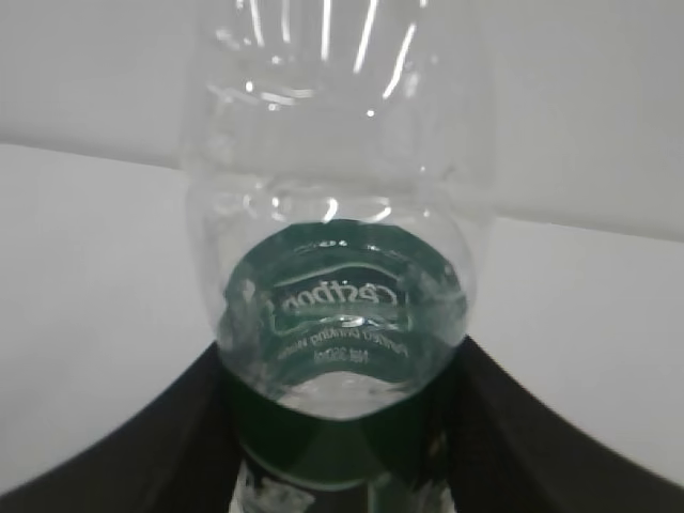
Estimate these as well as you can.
| the spot at x=139, y=235 distance from lens | 405 mm |
| Euclidean distance the spot at x=137, y=247 to the spot at x=139, y=235 | 17 mm |
| the spot at x=355, y=464 z distance from camera | 95 mm |
| farther object (the spot at x=628, y=34 | the spot at x=613, y=407) | The spot at x=628, y=34 |
| the spot at x=628, y=34 to the spot at x=355, y=464 straight line | 388 mm |
| the spot at x=315, y=480 z distance from camera | 96 mm |
| the spot at x=137, y=247 depth estimate | 392 mm |
| viewer distance to the spot at x=167, y=441 | 75 mm |
